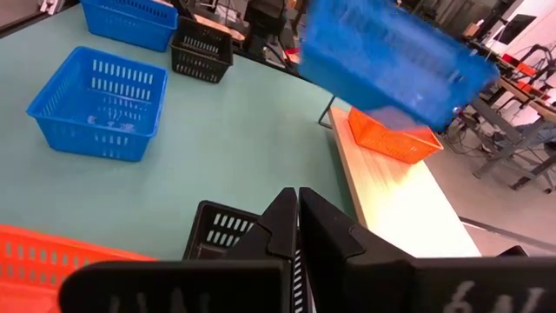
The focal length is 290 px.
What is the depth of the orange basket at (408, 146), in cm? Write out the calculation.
Physical span ≈ 15.0 cm
Opposite edges: (351, 127), (437, 150)
Span in the image = √((437 - 351)² + (150 - 127)²) = 89 px
Depth = focal length · physical span / span in the image = 290 · 15.0 / 89 = 48.9 cm
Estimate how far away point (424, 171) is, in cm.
51.3
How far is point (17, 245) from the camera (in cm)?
18.7
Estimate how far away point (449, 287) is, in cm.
3.7
